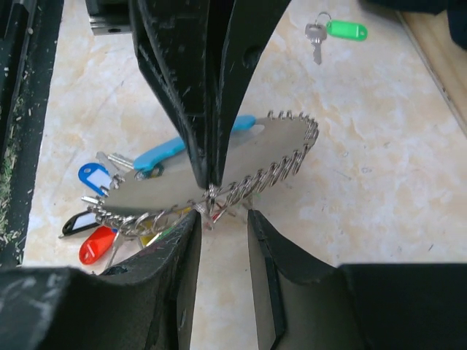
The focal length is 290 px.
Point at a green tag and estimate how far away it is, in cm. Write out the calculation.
Position in the image: (343, 29)
Opposite edges: (327, 27), (367, 33)
Span in the image = √((367 − 327)² + (33 − 27)²) = 40 px
Actual span ≈ 4.7 cm
Depth = focal length × actual span / span in the image = 290 × 4.7 / 40 = 34.1 cm
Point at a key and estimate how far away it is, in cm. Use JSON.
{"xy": [315, 32], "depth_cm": 32.3}
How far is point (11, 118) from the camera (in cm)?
28.2
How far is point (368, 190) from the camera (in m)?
0.27
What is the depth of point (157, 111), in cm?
28.1
